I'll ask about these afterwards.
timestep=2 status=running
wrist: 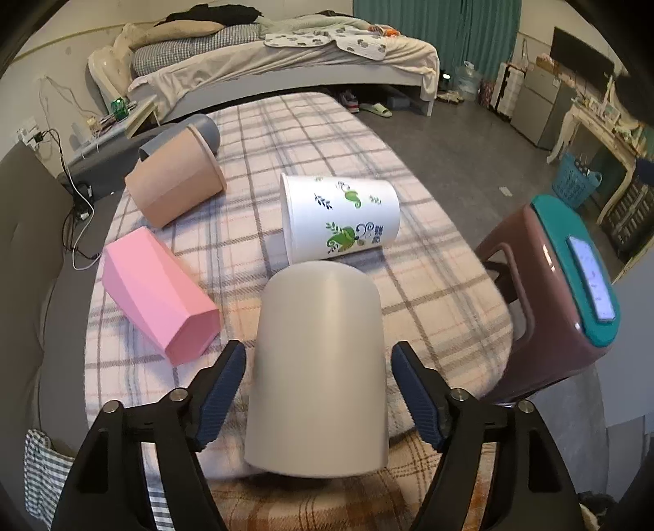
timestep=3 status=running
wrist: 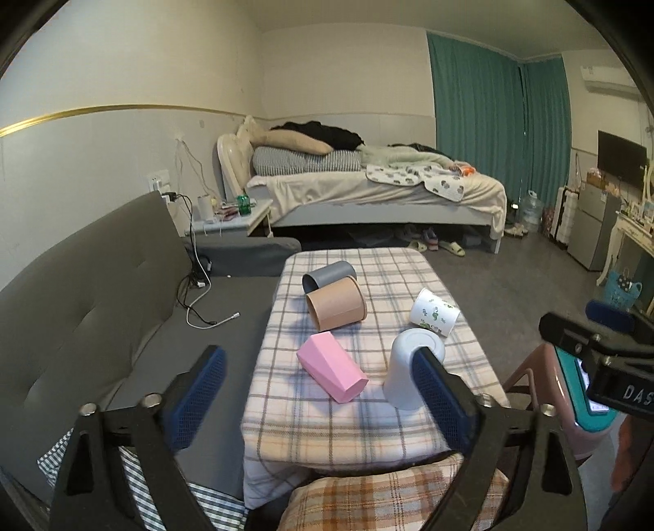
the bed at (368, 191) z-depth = 1609 millimeters
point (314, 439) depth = 280 millimeters
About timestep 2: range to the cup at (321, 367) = 96 millimeters
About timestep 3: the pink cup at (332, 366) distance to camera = 322 millimeters
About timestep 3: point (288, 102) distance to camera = 2561 millimeters
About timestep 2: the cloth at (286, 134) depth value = 326 millimeters
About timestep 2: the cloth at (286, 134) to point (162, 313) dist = 309 millimeters
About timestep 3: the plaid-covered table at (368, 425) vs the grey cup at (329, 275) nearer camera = the plaid-covered table
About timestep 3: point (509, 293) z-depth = 1270 millimeters
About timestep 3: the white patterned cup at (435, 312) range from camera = 400 millimeters
